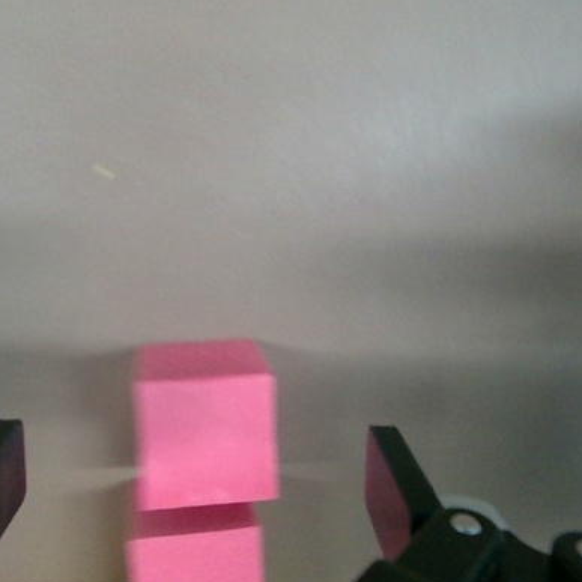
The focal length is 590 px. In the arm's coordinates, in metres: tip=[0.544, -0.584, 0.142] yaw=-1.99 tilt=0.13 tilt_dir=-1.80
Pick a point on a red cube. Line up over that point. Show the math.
Red cube: pixel (203, 421)
Where the gripper would land: (182, 363)
Offset right in the picture ≈ 0.008 m
Offset up in the picture ≈ -0.022 m
Picture right, in the arm's axes = (cos(yaw), sin(yaw)) = (cos(-1.99), sin(-1.99)) = (-0.407, -0.913)
Picture up, in the arm's axes = (-sin(yaw), cos(yaw)) = (0.913, -0.407)
Move = offset right · picture right + offset up · picture up = 0.008 · (-0.407, -0.913) + (-0.022) · (0.913, -0.407) = (-0.023, 0.002) m
Goal = tip + move = (0.544, -0.584) + (-0.023, 0.002) = (0.521, -0.582) m
Distance to move = √((-0.023)² + 0.002²) = 0.023 m
Already lined up (within 0.02 m)? 0.023 ≥ 0.02, so no
